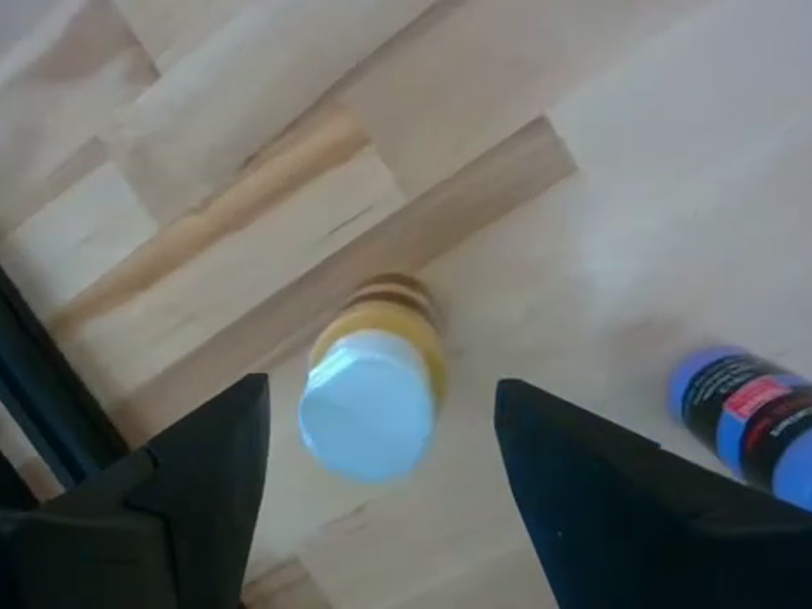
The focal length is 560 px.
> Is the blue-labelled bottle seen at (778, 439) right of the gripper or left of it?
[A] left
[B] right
B
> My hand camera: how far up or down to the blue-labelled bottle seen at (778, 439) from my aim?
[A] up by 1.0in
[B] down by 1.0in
B
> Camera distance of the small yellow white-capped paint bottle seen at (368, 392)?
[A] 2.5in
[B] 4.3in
B
